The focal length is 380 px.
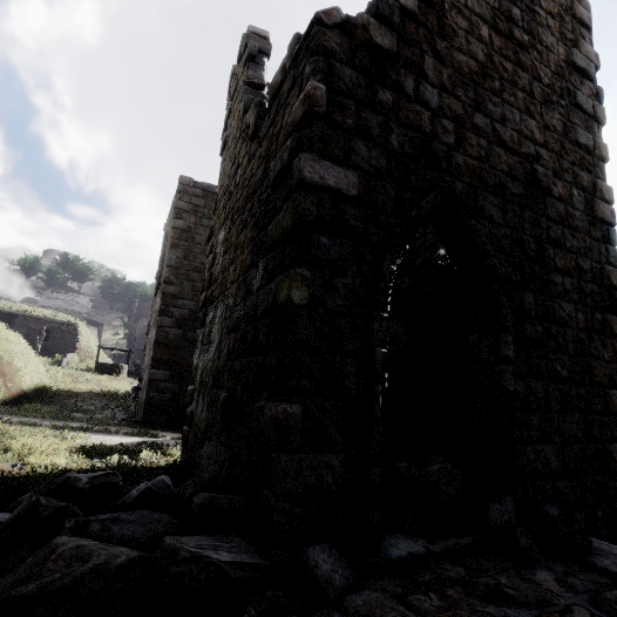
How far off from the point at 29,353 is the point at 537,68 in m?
22.9

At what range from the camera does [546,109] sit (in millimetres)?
6079

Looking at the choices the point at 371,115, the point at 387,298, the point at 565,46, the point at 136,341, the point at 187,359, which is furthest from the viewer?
the point at 136,341

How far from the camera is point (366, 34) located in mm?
4467

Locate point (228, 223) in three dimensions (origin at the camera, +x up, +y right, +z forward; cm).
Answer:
(166, -156, 752)

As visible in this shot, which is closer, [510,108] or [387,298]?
[387,298]

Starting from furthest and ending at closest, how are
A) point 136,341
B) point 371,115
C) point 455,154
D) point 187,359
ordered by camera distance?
point 136,341
point 187,359
point 455,154
point 371,115

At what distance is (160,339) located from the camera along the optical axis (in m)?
15.1

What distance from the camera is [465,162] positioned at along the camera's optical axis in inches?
195

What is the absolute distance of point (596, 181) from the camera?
250 inches

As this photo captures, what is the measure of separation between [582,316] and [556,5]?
599 cm

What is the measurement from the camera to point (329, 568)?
3.09 m

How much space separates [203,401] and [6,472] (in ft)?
9.57

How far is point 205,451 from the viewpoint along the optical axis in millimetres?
6068

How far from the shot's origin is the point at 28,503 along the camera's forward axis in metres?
3.76

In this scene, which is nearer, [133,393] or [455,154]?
[455,154]

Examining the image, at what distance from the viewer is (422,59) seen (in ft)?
16.2

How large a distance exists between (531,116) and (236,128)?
584 centimetres

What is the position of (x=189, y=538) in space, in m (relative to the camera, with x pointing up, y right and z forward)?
(-1.76, -0.90, 2.90)

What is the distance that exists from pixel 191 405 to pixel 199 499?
4.65 m

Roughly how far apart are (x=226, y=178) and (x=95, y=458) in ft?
21.1

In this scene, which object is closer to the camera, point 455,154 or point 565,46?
point 455,154

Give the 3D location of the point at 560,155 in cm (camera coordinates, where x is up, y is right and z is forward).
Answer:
(256, 422, 604)
